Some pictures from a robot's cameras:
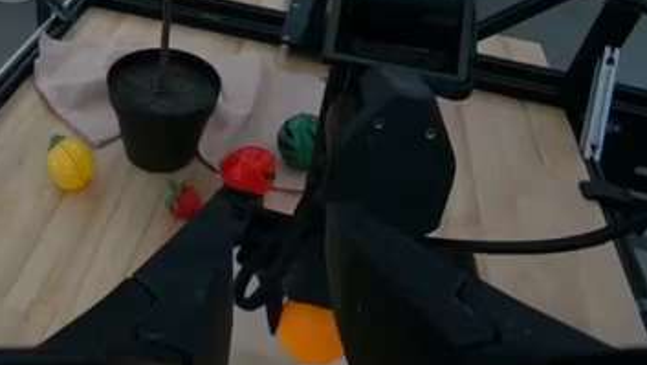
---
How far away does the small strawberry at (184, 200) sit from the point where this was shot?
It's about 593mm away.

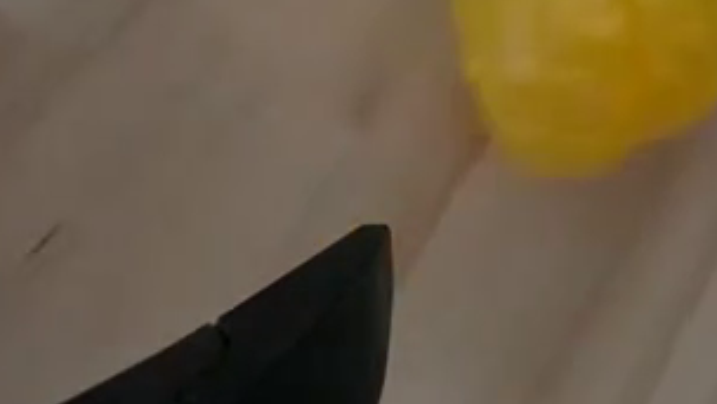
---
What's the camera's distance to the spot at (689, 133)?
Looks like 153mm.

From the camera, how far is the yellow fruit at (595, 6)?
Around 109mm.

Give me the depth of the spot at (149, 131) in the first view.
Approximately 585mm.

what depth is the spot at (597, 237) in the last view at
Depth: 150mm.

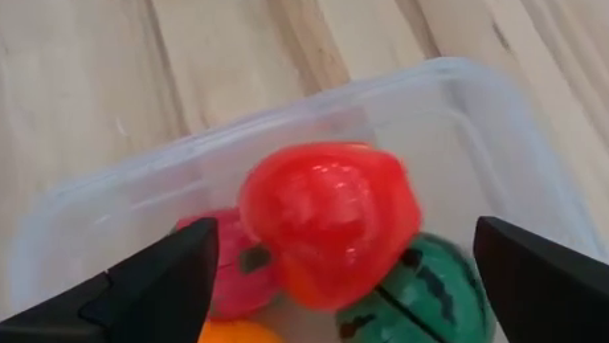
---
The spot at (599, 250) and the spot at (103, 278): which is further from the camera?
The spot at (599, 250) lies farther out.

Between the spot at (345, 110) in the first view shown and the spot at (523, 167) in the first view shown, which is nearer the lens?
The spot at (345, 110) in the first view shown is closer.

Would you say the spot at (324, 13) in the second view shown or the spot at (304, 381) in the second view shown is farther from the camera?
The farther one is the spot at (324, 13) in the second view shown.

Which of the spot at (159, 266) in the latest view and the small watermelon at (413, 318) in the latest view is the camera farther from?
The small watermelon at (413, 318) in the latest view is the more distant one.

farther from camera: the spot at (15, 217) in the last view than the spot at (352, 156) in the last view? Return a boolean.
true

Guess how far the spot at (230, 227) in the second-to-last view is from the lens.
It's roughly 142mm from the lens.

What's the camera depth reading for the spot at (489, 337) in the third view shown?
Estimated at 152mm.

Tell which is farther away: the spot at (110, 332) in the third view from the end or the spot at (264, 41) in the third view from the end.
The spot at (264, 41) in the third view from the end is more distant.

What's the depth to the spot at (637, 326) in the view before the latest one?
Roughly 151mm.

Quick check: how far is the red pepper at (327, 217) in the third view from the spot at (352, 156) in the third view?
It's about 22mm.

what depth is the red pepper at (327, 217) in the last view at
131mm from the camera.

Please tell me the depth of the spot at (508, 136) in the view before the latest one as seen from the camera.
127mm, roughly.

